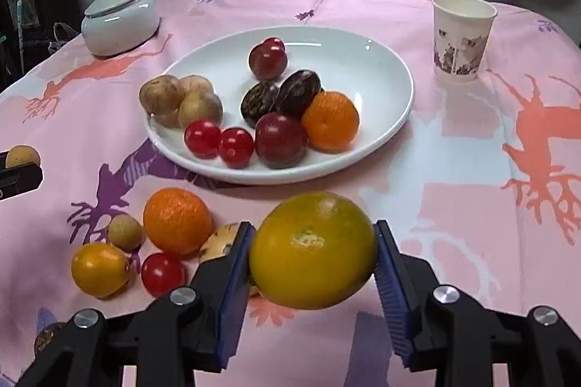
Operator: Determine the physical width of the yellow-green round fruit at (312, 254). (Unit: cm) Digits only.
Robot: 4
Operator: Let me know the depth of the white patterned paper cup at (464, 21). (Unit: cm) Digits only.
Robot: 30
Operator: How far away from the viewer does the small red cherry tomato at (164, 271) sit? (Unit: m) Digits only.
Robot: 0.18
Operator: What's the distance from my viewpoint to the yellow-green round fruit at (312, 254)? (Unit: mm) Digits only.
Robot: 97
